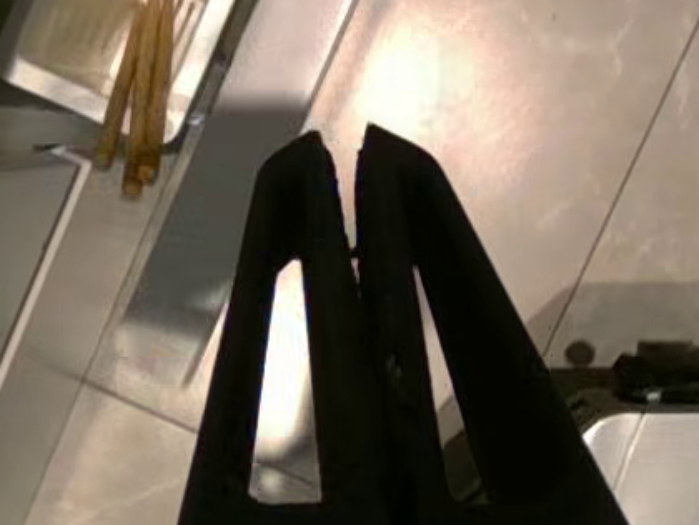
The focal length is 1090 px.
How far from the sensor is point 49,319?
2.156ft

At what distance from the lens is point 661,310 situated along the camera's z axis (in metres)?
1.01

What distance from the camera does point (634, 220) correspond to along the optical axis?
998 mm

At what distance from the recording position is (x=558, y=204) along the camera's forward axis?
994 millimetres

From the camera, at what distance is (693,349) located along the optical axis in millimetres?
963

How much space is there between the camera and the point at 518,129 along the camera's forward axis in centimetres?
98.3

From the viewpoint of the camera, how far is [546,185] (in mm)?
992

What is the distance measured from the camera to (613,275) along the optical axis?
100.6 centimetres

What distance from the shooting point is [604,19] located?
0.97 metres
